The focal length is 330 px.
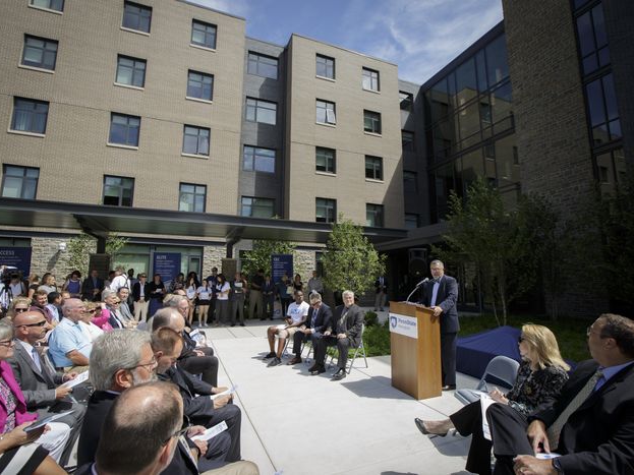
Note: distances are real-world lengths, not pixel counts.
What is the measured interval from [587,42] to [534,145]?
13.0ft

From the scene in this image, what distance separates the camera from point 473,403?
9.56 feet

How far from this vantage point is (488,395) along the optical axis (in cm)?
333

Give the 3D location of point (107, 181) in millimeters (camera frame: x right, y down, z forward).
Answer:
(-11202, -2991, 17396)

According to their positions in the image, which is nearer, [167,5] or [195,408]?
[195,408]

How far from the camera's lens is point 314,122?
2184 cm

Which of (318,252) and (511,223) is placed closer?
(511,223)

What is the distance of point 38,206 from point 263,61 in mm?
17250

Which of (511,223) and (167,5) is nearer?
(511,223)

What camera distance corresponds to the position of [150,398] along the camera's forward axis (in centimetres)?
134

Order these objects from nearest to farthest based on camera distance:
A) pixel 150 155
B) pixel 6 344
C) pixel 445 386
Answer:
pixel 6 344, pixel 445 386, pixel 150 155

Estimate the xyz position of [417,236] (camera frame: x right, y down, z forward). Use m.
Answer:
(5.48, -0.06, 17.86)

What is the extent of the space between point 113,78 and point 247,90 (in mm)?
7648

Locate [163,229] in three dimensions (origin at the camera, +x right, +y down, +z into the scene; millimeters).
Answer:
(-6935, -368, 14711)

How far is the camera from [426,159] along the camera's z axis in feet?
79.8

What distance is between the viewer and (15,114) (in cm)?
1626

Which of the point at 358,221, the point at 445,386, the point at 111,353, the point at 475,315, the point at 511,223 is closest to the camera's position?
the point at 111,353

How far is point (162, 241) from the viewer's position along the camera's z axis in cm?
1792

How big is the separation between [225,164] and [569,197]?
670 inches

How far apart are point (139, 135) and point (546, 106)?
19833 millimetres

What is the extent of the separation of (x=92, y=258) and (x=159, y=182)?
6.80m

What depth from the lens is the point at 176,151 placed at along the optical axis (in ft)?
61.5

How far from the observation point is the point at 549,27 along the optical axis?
13.6m
